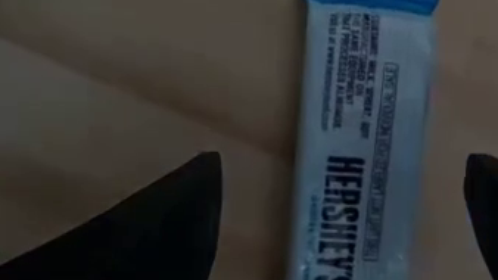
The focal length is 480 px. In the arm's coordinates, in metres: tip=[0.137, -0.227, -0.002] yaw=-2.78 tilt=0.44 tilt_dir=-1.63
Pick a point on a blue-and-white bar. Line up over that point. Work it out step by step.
Blue-and-white bar: at (361, 131)
Where the gripper would land: (350, 172)
Gap right in the picture ~ 0.003 m
Gap up in the picture ~ 0.010 m
Picture right, in the arm's axes = (cos(yaw), sin(yaw)) = (cos(-2.78), sin(-2.78)) = (-0.935, -0.354)
Picture up, in the arm's axes = (-sin(yaw), cos(yaw)) = (0.354, -0.935)
Move = gap right * picture right + gap up * picture up = 0.003 * (-0.935, -0.354) + 0.010 * (0.354, -0.935) = (0.001, -0.010) m
New position = tip + move = (0.137, -0.227) + (0.001, -0.010) = (0.138, -0.237) m
Distance to move = sqrt(0.001**2 + (-0.010)**2) = 0.010 m
Lined up already (within 0.02 m)? 0.010 < 0.02, so yes
